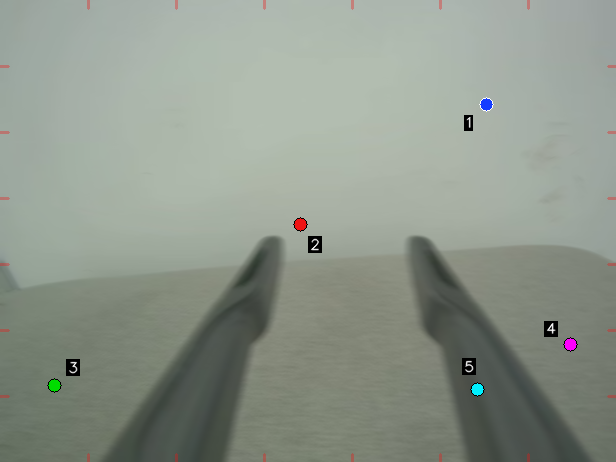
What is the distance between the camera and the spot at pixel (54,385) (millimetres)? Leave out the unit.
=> 346
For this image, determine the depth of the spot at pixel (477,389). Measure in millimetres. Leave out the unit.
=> 58
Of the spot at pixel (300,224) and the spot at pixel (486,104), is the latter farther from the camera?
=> No.
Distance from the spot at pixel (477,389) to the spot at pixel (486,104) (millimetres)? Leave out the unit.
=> 651
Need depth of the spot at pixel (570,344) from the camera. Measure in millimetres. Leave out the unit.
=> 276
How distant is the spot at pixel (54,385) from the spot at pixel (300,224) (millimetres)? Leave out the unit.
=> 489
